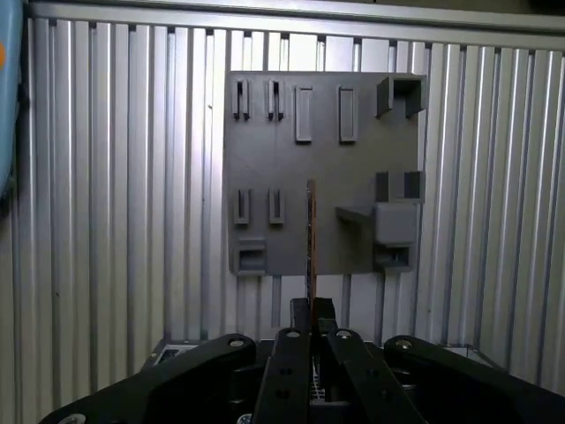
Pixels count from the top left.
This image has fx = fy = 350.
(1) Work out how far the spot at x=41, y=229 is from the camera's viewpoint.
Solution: The spot at x=41, y=229 sits about 36.7 centimeters away.
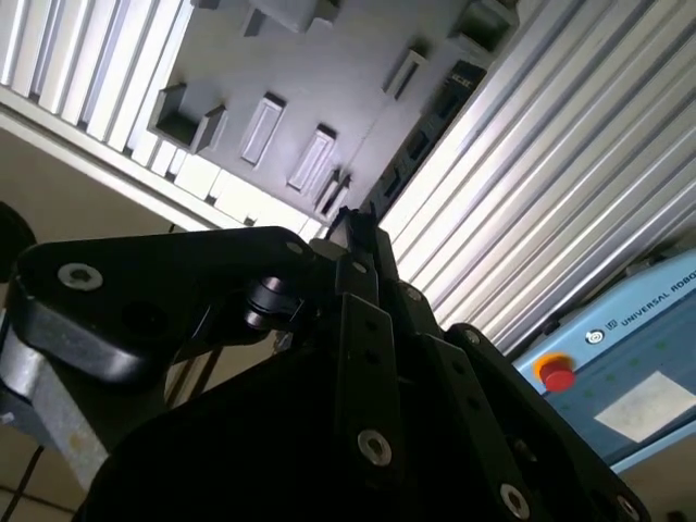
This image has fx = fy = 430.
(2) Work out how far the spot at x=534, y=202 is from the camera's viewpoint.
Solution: The spot at x=534, y=202 sits about 37.6 centimeters away.
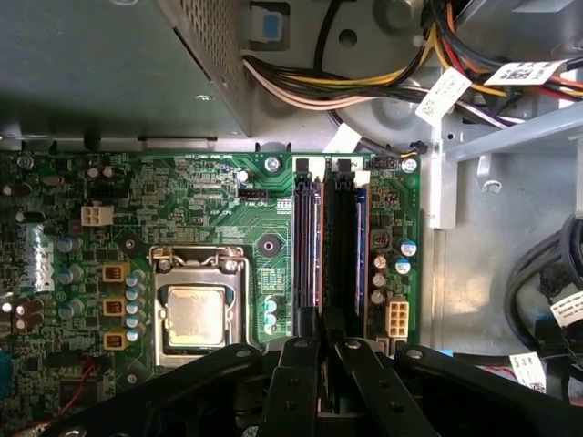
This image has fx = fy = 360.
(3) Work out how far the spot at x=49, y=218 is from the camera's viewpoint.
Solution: The spot at x=49, y=218 sits about 19.3 centimeters away.
